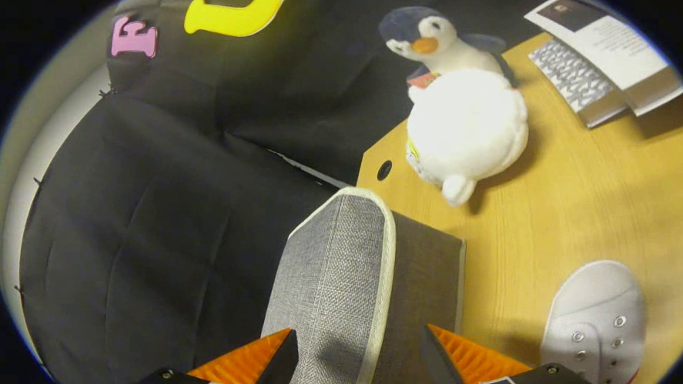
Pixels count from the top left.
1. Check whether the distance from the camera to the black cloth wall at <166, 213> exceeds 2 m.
nope
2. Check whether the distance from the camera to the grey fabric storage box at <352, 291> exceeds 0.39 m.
nope
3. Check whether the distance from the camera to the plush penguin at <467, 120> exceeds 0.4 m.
nope
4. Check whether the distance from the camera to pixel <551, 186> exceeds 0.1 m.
yep
